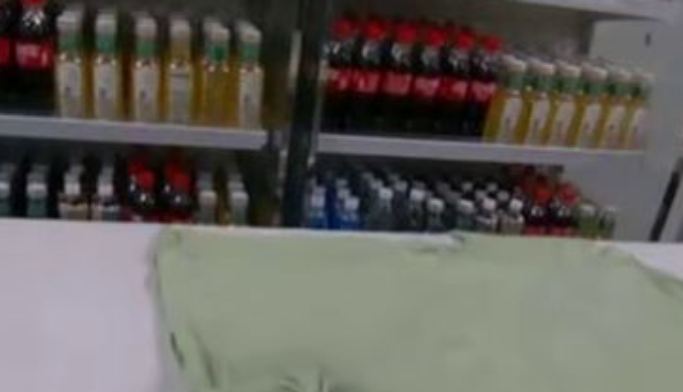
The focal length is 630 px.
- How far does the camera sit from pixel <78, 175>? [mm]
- Looks like 1346mm.
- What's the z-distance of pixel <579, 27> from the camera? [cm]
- I'd say 189.9cm.
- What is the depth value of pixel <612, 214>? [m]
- I'd say 1.692m.
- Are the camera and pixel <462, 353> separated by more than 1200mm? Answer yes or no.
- No
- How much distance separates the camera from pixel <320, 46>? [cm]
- 124.4cm.
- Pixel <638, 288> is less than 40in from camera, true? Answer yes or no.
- Yes
